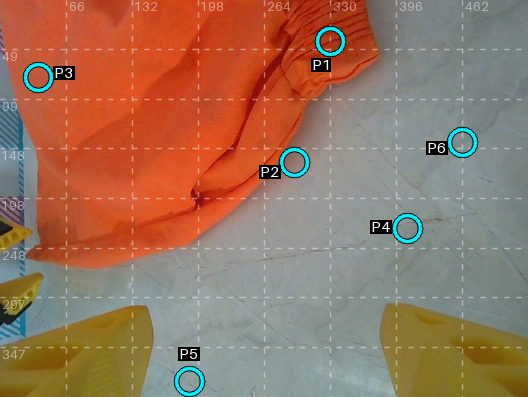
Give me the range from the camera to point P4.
14.4 cm

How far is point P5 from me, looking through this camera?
24.6 cm

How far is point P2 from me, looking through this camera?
18.3 cm

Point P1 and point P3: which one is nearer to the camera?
point P1

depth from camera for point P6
13.0 cm

